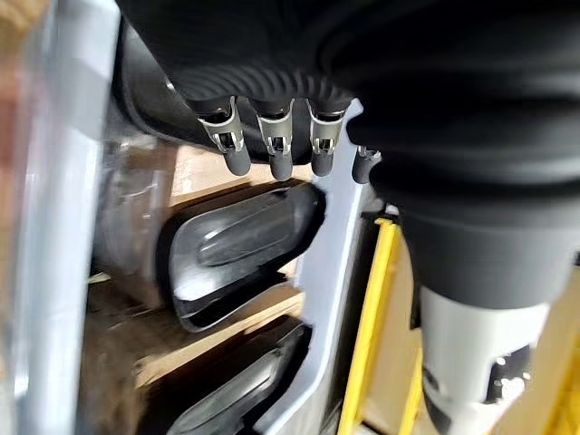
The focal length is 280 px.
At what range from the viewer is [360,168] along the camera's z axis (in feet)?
0.553

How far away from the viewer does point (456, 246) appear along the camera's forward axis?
0.219 ft

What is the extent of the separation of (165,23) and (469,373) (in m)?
0.129

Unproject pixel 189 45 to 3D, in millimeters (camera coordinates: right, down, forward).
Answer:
(-30, -52, 80)

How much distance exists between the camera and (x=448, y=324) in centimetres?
8.1

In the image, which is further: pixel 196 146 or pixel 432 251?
pixel 196 146

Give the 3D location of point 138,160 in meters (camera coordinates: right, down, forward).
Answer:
(-0.158, -0.073, 0.286)

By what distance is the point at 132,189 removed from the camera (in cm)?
29.5

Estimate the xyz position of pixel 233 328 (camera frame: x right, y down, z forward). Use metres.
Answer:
(-0.086, 0.130, 0.390)

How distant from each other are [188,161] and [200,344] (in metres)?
0.221

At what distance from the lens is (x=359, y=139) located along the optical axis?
0.255 feet

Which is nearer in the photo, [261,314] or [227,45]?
[227,45]

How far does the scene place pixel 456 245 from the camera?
6.6cm

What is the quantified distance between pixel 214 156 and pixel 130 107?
0.329ft

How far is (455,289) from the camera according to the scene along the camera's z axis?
0.074 metres

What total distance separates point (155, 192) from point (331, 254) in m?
0.334

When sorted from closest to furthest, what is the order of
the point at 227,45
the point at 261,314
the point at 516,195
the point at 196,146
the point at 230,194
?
1. the point at 516,195
2. the point at 227,45
3. the point at 196,146
4. the point at 230,194
5. the point at 261,314

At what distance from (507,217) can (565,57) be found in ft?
0.092

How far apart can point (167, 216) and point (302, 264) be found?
0.304 meters

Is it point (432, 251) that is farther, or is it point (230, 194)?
point (230, 194)

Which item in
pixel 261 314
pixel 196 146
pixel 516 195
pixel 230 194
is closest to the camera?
pixel 516 195

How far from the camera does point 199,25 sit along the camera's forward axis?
0.073 meters

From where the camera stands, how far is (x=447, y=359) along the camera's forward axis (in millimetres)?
86
